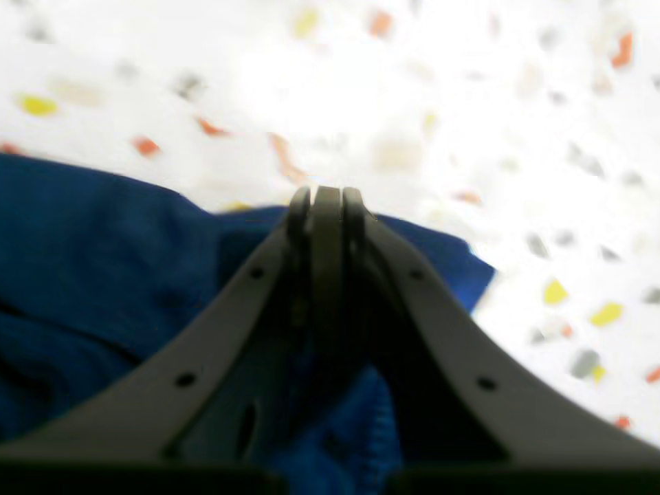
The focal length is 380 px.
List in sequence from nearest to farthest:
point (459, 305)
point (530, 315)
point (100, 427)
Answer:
point (100, 427) < point (459, 305) < point (530, 315)

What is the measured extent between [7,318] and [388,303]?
12.3 centimetres

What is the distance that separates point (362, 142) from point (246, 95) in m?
0.04

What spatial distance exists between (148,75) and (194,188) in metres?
0.04

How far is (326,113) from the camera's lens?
0.438ft

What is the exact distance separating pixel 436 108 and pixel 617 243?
9.2 centimetres

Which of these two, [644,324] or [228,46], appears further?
[644,324]

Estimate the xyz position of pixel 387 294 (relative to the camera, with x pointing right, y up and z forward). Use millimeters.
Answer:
(13, -10, 82)

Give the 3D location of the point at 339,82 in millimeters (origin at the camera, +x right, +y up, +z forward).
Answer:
(4, 58, 132)

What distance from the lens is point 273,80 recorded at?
5.14 inches

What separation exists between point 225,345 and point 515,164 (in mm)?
126

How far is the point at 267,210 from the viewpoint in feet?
0.44

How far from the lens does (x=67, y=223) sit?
0.387ft

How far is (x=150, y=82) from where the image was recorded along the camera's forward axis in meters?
0.13

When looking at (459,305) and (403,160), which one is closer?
(459,305)

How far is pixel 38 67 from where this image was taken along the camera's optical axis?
0.12 metres

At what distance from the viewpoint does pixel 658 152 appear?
0.473ft

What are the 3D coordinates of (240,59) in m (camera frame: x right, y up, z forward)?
(-0.030, 0.064, 0.129)

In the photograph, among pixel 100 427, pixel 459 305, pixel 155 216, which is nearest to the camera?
pixel 100 427

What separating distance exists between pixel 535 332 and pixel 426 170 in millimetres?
82

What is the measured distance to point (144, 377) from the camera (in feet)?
0.19

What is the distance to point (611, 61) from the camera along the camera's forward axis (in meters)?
0.14
